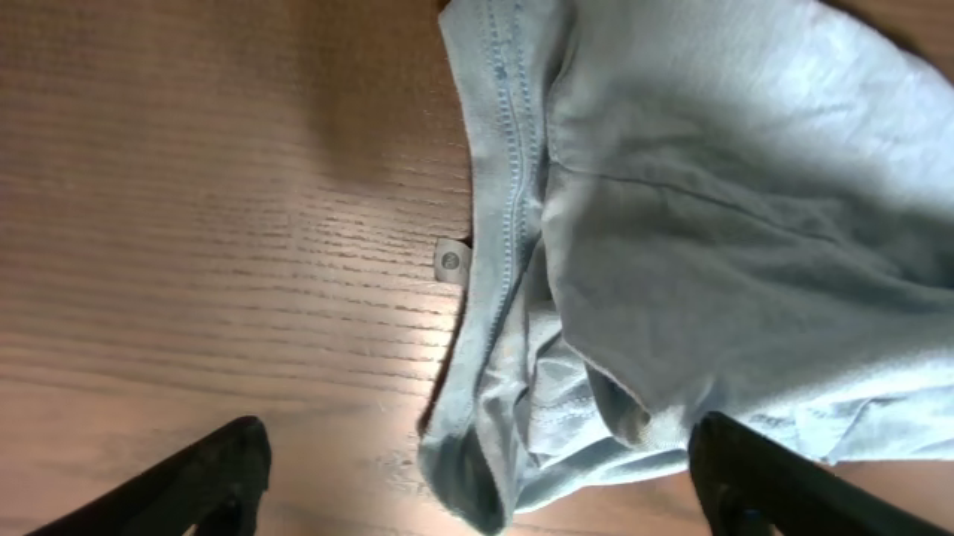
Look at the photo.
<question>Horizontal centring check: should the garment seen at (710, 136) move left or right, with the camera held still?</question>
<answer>left</answer>
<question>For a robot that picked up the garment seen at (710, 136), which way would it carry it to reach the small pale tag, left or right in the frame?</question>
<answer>left</answer>
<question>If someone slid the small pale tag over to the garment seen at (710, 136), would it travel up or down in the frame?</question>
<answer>up</answer>
